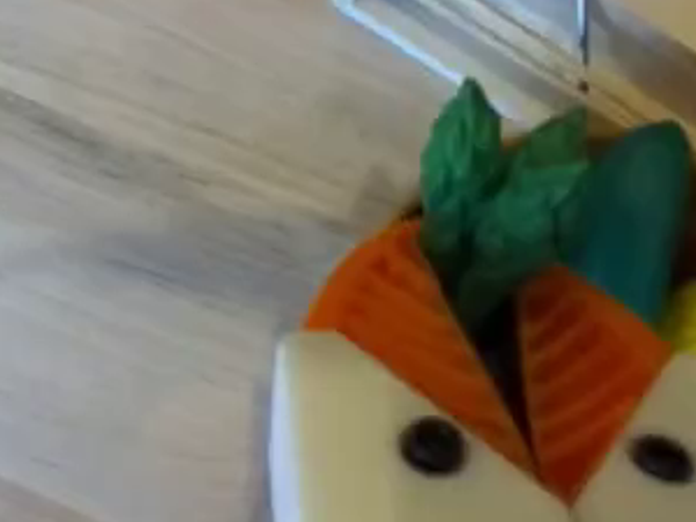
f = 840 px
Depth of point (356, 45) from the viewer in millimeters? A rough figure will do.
369 mm.
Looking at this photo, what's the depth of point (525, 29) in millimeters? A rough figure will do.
339 mm, roughly.
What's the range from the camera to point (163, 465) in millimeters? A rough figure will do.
Close to 321 mm.
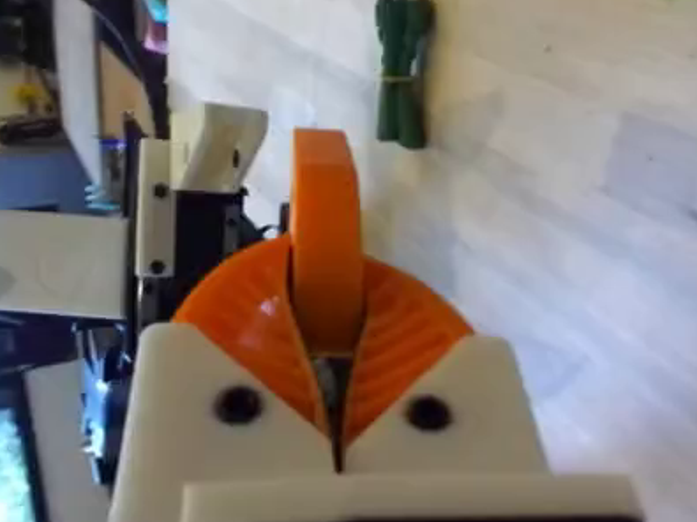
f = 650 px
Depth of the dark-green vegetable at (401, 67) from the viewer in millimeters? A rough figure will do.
404 mm.
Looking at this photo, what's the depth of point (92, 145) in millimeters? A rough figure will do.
2336 mm, roughly.
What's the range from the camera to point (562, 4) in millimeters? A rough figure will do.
Close to 314 mm.
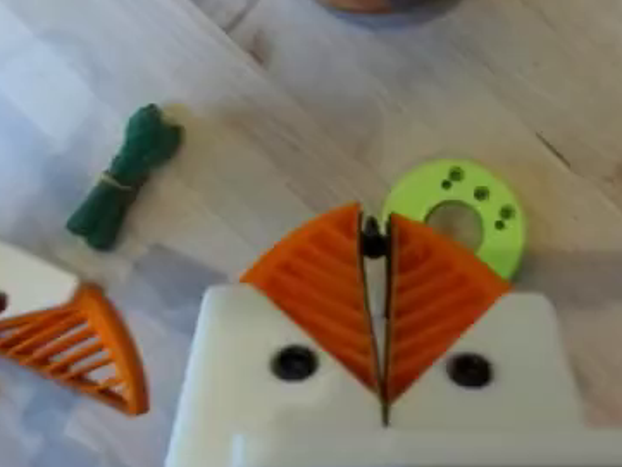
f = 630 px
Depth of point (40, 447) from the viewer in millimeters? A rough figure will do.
438 mm.
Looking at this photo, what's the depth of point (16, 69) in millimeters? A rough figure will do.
445 mm, roughly.
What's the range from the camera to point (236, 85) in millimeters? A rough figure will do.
Close to 420 mm.
